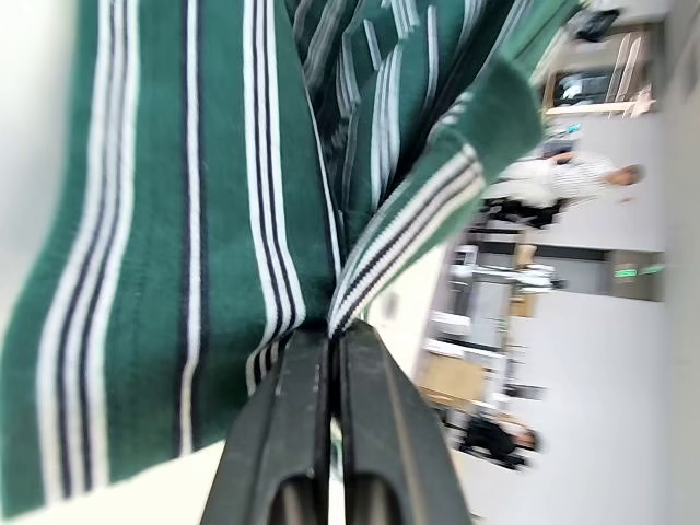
[INFO] proximity winner the surface at column 343, row 200 vs the surface at column 132, row 131: the surface at column 132, row 131
[INFO] the surface at column 183, row 293 distance from lens: 8.0 centimeters
[INFO] the surface at column 187, row 100 camera distance: 8.4 centimeters
[INFO] range to the surface at column 38, row 173: 7.8 centimeters
